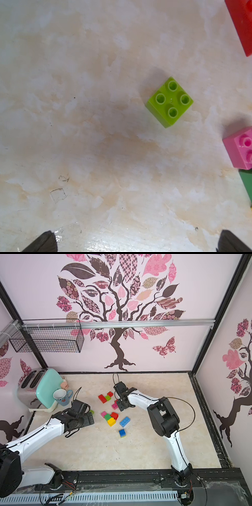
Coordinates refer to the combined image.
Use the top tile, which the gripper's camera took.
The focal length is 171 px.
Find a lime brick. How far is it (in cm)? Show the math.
Location: (170, 102)
Edges: (156, 91), (182, 115)
Apparent size = sqrt((182 - 156)**2 + (115 - 91)**2) = 35 px
True size ~ 3.1 cm
Distance from the camera = focal length * true size / apparent size = 171 * 3.1 / 35 = 15.1 cm
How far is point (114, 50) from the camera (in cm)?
17.2
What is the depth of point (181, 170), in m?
0.177
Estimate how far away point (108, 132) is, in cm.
17.0
